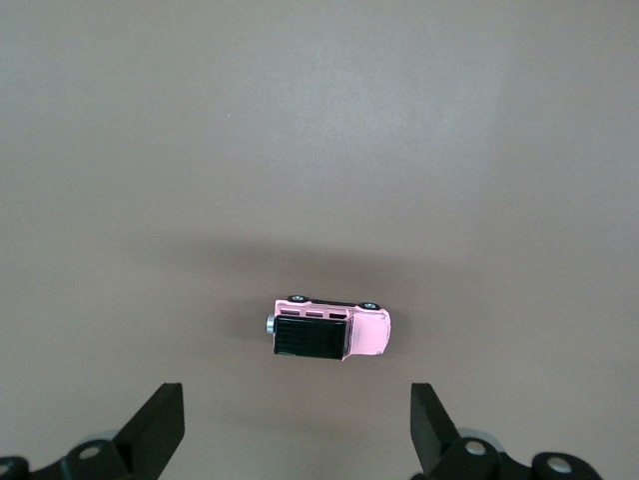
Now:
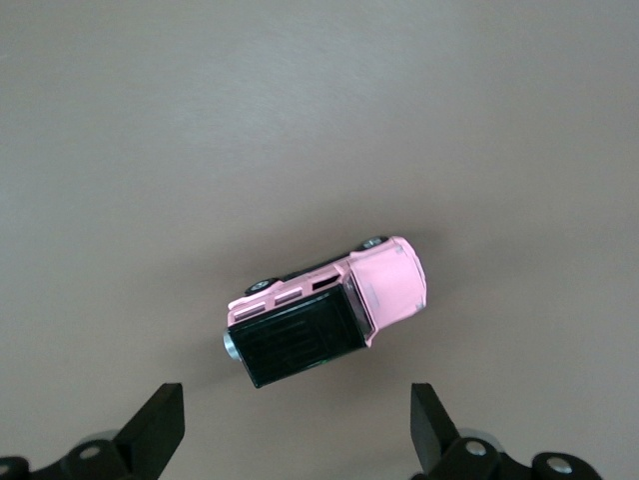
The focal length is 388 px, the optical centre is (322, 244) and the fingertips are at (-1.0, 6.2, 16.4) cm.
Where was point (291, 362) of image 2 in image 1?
[299, 349]
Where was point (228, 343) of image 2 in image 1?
[270, 322]
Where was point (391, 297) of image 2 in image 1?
[366, 340]
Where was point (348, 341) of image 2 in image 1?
[334, 353]
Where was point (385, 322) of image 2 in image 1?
[356, 352]
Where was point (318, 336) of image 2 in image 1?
[320, 342]
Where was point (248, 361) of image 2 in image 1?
[277, 337]
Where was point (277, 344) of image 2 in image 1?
[297, 336]
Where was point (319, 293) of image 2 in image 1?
[332, 321]
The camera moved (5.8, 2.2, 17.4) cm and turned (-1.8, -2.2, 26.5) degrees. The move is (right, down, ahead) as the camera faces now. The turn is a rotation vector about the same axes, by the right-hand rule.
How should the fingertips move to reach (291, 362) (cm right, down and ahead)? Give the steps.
In image 1: (299, 349)
Lens distortion: small
Without the rotation = (299, 349) rotated by (1.8, 2.2, -26.5) degrees = (360, 332)
Disparity in x = 360 - 291 = 69 px
Pixels from centre = 360 - 322 = 38 px
Depth = (focal length * move right - pixels from centre * move ahead) / disparity = (388 * 5.8 - 38 * 17.4) / 69 = (2250.4 - 661.2) / 69 = 1589.2 / 69 = 23.0 cm
Right of the camera = (x - centre x) * depth / focal length = (291 - 322) * 23.0 / 388 = -1.8 cm
Down from the camera = (y - centre y) * depth / focal length = (362 - 244) * 23.0 / 388 = 7.0 cm
Offset = (right, down, depth) - fingertips = (-1.8, 7.0, 23.0) - (-1.0, 6.2, 16.4) = (-0.8, 0.8, 6.6) cm
Between the fingers? no
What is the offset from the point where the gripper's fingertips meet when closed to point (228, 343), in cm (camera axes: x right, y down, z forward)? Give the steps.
In image 1: (270, 322)
Lens distortion: small
Without the rotation = (270, 322) rotated by (1.8, 2.2, -26.5) degrees = (322, 321)
Disparity in x = 322 - 228 = 94 px
Pixels from centre = 322 - 322 = 0 px
Depth = (focal length * move right - pixels from centre * move ahead) / disparity = (388 * 5.8 - 0 * 17.4) / 94 = (2250.4 - 0) / 94 = 2250.4 / 94 = 23.9 cm
Right of the camera = (x - centre x) * depth / focal length = (228 - 322) * 23.9 / 388 = -5.8 cm
Down from the camera = (y - centre y) * depth / focal length = (343 - 244) * 23.9 / 388 = 6.1 cm
Offset = (right, down, depth) - fingertips = (-5.8, 6.1, 23.9) - (-1.0, 6.2, 16.4) = (-4.8, -0.1, 7.5) cm
Between the fingers? no
